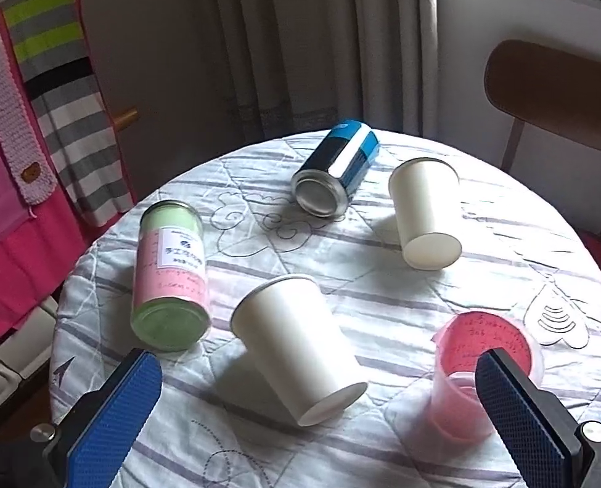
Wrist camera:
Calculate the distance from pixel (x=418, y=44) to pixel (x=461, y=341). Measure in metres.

0.753 meters

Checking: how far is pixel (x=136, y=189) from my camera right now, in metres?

1.381 meters

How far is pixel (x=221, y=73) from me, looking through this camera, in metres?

1.302 meters

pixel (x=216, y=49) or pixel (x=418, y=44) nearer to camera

Pixel (x=418, y=44)

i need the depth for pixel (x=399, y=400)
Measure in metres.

0.241 meters

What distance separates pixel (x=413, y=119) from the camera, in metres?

0.890 meters

